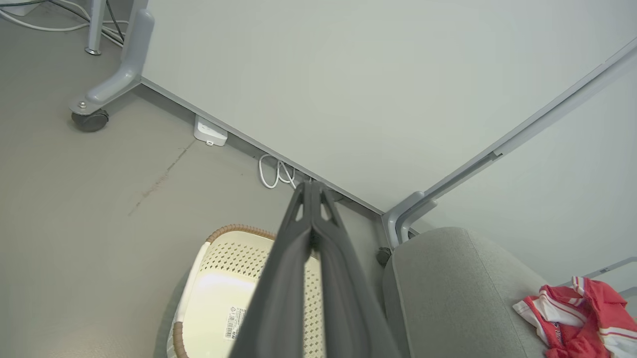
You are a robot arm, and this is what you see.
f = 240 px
[request] Estimate how far from the lens the spot at (389,68) is.
A) 128 cm
B) 42 cm
C) 61 cm
D) 88 cm
[reply] C) 61 cm
[request] Now determine: the spot at (529,104) or the spot at (111,80), which is farther from the camera?
A) the spot at (111,80)
B) the spot at (529,104)
[reply] B) the spot at (529,104)
[request] Guess how far the spot at (522,259) is from the lens.
A) 437 cm
B) 223 cm
C) 113 cm
D) 858 cm
[reply] C) 113 cm
